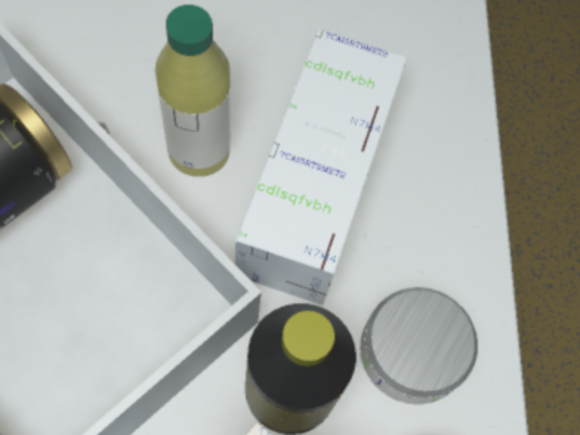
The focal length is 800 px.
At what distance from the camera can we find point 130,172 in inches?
23.01

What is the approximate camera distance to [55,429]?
0.569 metres

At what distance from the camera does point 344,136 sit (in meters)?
0.603

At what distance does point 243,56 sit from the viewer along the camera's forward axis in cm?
71.4

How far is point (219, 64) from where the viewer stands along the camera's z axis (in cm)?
55.7

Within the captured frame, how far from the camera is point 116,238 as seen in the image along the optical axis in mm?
633

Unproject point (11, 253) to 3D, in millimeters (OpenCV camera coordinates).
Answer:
(-216, 28, 622)

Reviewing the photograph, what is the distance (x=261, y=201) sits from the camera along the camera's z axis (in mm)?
576

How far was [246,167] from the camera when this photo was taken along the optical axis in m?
0.670

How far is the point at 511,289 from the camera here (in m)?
0.642
